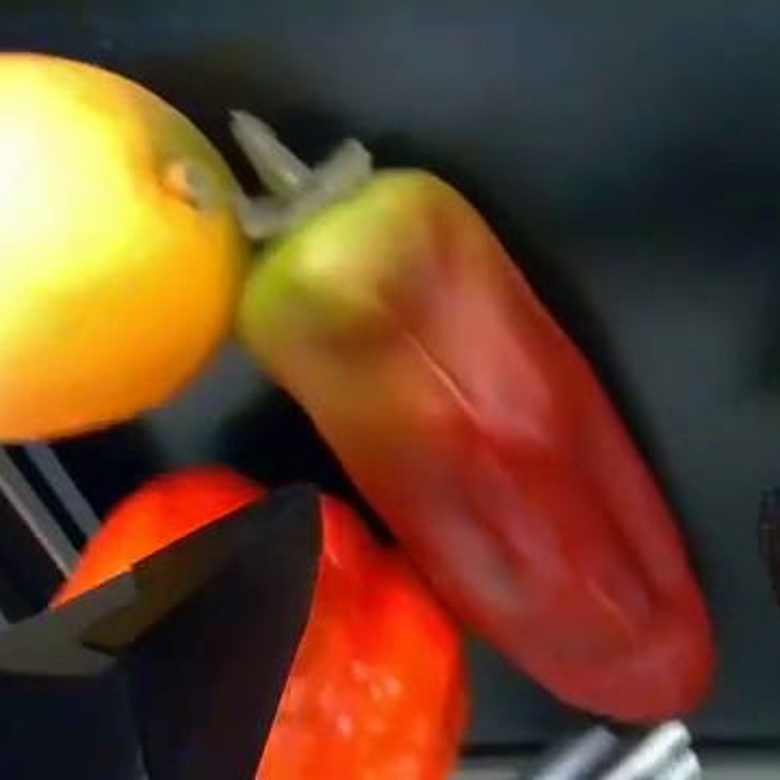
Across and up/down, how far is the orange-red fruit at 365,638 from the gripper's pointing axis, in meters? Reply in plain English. Aligning the claw with the orange-red fruit at 365,638 in the gripper frame takes 0.032 m to the left and 0.030 m down.
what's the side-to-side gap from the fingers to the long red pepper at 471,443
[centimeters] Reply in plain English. The lateral offset of the long red pepper at 471,443 from the gripper fingertips is 1.2 cm to the left.
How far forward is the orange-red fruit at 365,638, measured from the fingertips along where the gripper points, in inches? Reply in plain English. In the pointing direction, the distance still to close between the jaws and the orange-red fruit at 365,638 is 0.4 in.
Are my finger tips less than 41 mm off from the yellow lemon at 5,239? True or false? false
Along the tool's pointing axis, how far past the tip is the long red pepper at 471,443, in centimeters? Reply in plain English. The fingertips would come level with the long red pepper at 471,443 after a forward move of 0.7 cm.
